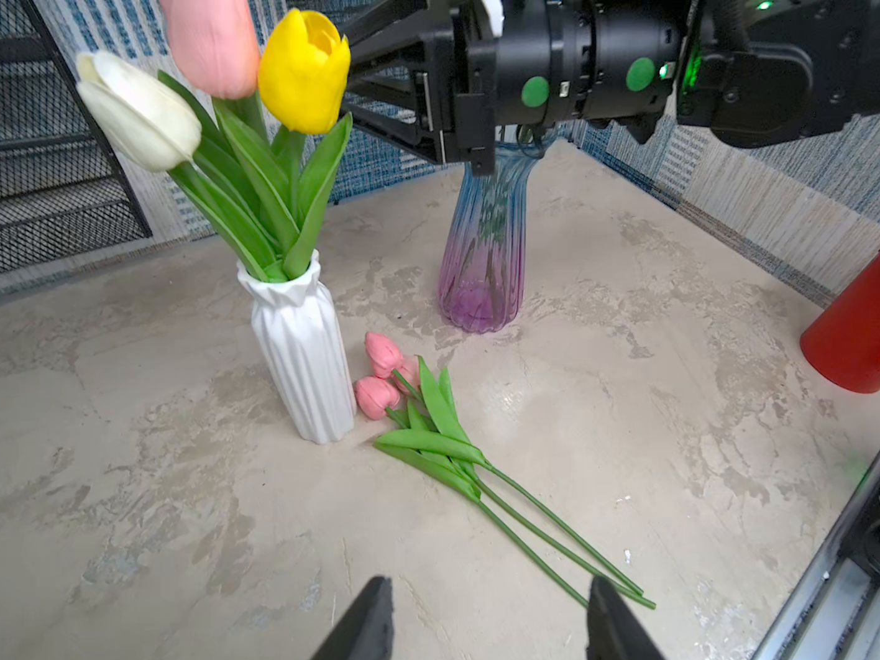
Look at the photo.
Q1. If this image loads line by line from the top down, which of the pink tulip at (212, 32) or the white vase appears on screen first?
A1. The pink tulip.

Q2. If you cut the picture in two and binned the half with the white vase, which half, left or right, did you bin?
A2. Left.

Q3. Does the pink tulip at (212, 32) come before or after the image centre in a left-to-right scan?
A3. Before.

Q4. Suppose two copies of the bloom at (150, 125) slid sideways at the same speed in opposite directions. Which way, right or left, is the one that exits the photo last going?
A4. Right.

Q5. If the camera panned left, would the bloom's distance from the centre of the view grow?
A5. No.

